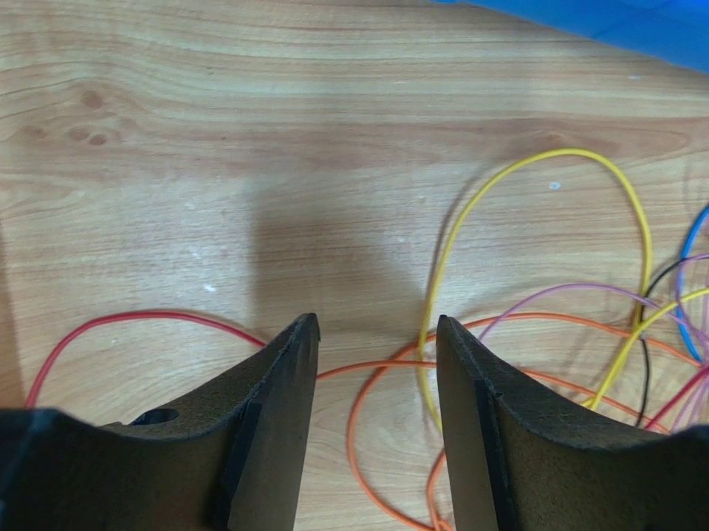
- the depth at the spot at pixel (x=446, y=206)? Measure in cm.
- 15.7cm
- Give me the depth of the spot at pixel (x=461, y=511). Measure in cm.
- 9.9cm
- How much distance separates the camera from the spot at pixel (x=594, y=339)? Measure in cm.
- 17.0cm
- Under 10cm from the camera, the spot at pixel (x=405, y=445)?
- no
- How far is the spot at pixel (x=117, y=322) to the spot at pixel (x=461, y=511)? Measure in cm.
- 11.5cm
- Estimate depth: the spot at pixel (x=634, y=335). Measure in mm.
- 167mm
